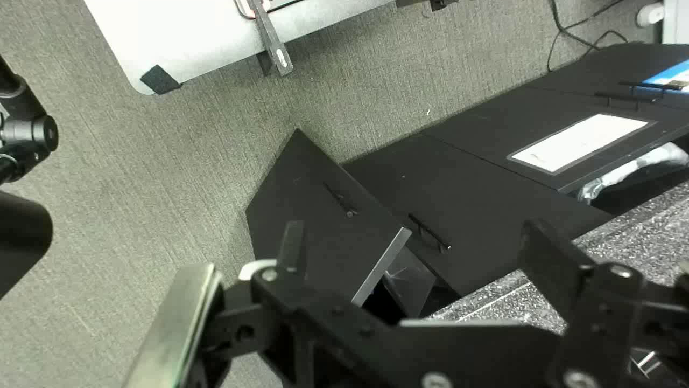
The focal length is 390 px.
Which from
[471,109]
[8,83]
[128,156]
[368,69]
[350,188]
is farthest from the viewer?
[471,109]

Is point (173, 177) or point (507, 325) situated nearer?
point (507, 325)

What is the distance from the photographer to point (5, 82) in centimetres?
31.9

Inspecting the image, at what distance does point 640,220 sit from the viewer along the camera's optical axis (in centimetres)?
64.5

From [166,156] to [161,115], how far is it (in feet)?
0.388

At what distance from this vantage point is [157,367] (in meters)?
0.080

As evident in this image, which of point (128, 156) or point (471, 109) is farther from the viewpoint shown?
point (471, 109)

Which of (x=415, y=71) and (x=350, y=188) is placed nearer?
(x=350, y=188)

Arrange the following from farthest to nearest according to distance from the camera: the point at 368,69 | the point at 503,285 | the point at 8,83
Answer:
the point at 368,69 > the point at 503,285 > the point at 8,83

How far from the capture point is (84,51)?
102.3 centimetres

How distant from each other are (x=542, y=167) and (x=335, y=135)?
25.48 inches

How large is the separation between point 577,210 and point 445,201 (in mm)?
274

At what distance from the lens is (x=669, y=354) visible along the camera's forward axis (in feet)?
0.355

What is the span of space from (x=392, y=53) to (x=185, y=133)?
687 millimetres

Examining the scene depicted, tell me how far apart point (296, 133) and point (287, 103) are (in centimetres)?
9.8

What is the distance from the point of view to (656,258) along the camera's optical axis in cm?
68.1

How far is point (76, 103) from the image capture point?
105.7 centimetres

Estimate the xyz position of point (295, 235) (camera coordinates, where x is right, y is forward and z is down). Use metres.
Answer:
(-0.018, 0.141, 0.014)

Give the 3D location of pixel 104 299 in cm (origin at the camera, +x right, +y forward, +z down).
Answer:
(-77.4, 126.4, 33.3)

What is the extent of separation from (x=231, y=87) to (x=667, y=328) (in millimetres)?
1188

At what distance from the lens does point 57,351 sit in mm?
1277

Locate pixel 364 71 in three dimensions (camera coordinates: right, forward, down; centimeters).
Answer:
(5.6, 126.7, -39.7)

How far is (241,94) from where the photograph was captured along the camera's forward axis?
1176 millimetres
